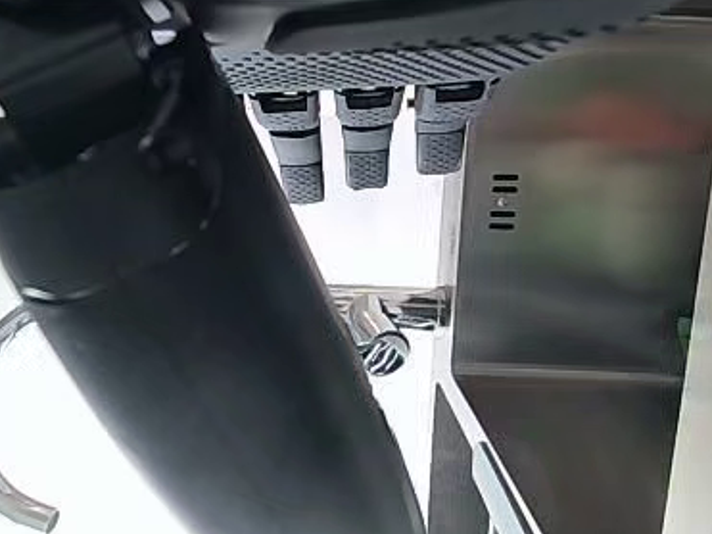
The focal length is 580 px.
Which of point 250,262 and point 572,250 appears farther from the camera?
point 572,250

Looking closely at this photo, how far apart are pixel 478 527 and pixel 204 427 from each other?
0.54 m

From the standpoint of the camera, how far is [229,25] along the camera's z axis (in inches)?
2.29

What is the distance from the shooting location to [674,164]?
1.424ft

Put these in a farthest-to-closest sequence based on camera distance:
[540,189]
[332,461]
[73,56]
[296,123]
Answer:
[540,189] > [296,123] > [332,461] > [73,56]

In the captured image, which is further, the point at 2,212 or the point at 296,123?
the point at 296,123

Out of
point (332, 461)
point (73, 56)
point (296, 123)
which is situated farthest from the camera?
point (296, 123)

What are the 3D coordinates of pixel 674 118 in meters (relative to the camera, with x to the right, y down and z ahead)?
(0.221, -0.105, 0.427)

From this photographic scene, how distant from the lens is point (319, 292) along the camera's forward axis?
2.73 inches

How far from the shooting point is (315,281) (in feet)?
0.23

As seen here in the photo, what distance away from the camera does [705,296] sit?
0.538 feet

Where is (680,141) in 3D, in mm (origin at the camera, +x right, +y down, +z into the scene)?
(226, -90, 430)

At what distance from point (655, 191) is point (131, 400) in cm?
45.1

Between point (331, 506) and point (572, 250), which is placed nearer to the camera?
point (331, 506)

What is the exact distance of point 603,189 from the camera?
0.44 metres

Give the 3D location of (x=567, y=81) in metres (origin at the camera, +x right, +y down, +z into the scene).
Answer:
(0.149, -0.133, 0.423)

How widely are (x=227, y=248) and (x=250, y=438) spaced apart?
0.02m

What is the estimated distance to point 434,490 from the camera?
55.0cm

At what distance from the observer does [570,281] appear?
45.8 centimetres

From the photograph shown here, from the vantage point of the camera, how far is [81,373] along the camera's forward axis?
0.06 m

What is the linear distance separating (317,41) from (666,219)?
0.44 m

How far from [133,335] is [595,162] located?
43.4 cm

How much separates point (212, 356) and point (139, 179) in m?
0.02
